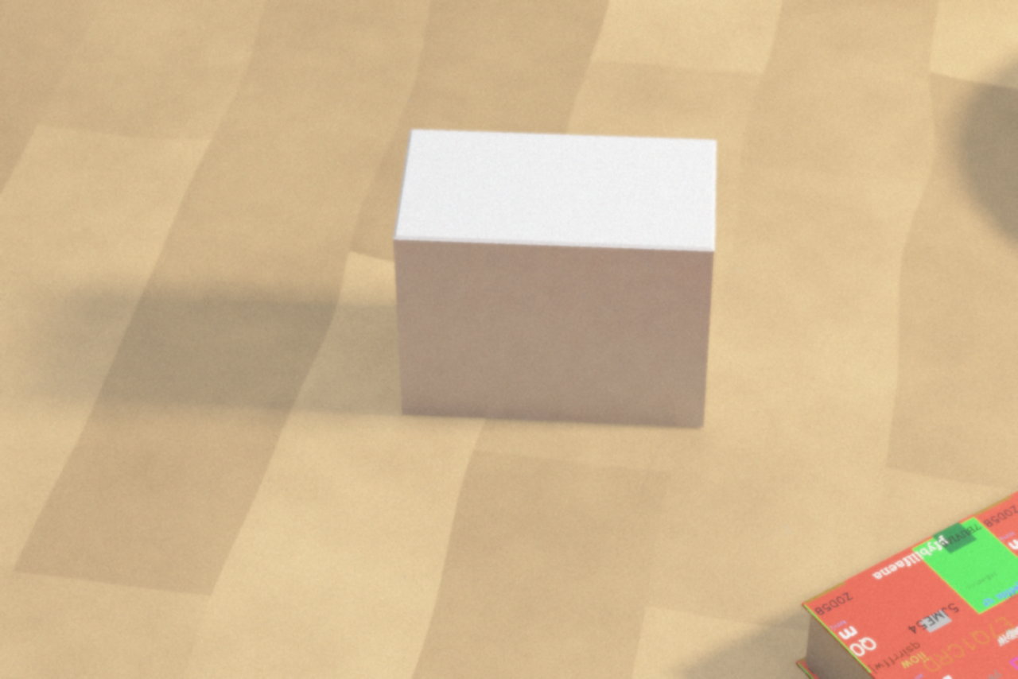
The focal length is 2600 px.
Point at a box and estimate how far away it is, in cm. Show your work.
Position in the image: (555, 277)
Opposite edges: (395, 272), (712, 283)
Apparent span = sqrt((712 - 395)^2 + (283 - 272)^2) = 317 px
Real span: about 8.6 cm
Distance = focal length * real span / apparent span = 2600 * 8.6 / 317 = 70.5 cm
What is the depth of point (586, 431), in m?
0.73
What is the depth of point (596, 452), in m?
0.73
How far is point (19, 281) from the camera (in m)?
0.78
